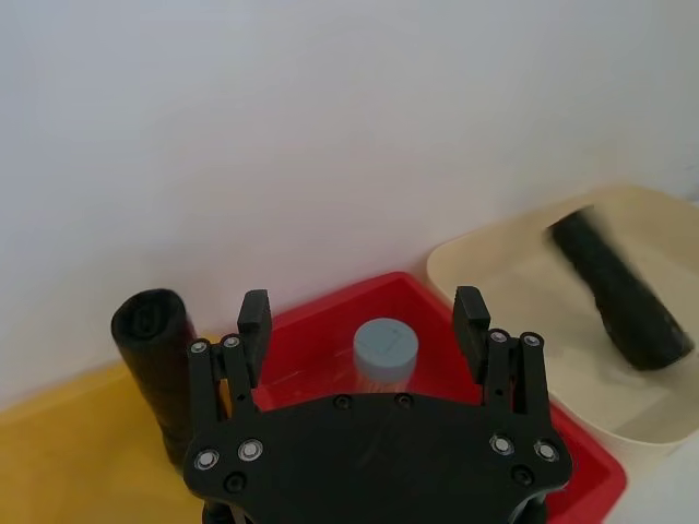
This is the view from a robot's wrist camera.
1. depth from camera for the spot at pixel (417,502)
Close to 0.099 m.
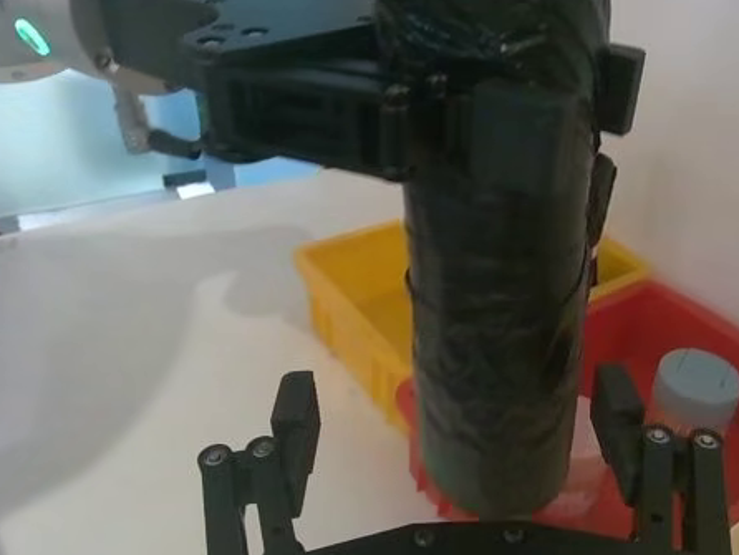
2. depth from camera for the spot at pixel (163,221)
Close to 0.689 m.
